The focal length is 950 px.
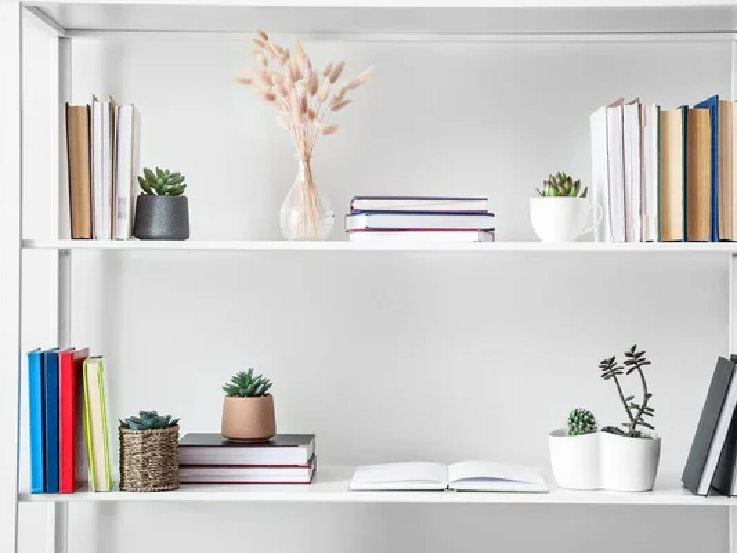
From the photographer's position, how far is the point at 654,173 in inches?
62.4

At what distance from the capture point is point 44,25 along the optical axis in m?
1.79

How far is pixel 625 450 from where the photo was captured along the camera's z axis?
1.60 metres

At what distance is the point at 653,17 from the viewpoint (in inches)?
66.7

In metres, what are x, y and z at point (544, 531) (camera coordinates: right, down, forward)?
(0.36, 0.52, 1.91)

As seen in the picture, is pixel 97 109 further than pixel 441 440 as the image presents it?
No

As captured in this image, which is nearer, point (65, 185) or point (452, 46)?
point (65, 185)

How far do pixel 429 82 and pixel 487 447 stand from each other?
2.45 feet

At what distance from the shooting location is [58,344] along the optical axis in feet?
6.23

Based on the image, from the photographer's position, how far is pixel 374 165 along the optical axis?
1.91m

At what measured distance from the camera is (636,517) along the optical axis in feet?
6.26

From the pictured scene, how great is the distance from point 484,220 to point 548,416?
50 cm

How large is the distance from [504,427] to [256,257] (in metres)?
0.61

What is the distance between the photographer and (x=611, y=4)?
61.6 inches

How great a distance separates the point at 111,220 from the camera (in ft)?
5.31

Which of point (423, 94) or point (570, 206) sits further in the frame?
point (423, 94)

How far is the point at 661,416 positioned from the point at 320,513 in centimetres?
72

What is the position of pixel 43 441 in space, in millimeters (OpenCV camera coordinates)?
(-541, 275, 1589)

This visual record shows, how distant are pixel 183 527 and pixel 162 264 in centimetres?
53

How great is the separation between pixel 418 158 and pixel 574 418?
2.01 feet

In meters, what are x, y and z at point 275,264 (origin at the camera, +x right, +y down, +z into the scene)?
(-0.19, -0.02, 1.92)
